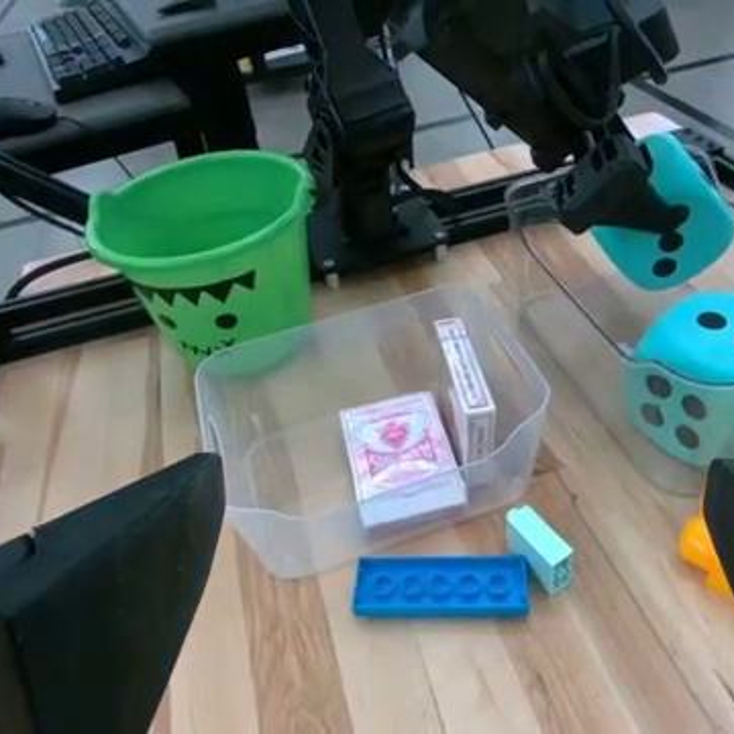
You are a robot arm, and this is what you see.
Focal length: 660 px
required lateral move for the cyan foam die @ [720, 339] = right
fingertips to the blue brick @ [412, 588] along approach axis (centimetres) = 21.2
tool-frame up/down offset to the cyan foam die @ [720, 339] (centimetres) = 6.6 down
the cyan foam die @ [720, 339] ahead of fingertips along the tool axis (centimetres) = 27.7
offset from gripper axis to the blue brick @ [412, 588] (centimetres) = 0.6 to the left, 19.3 down
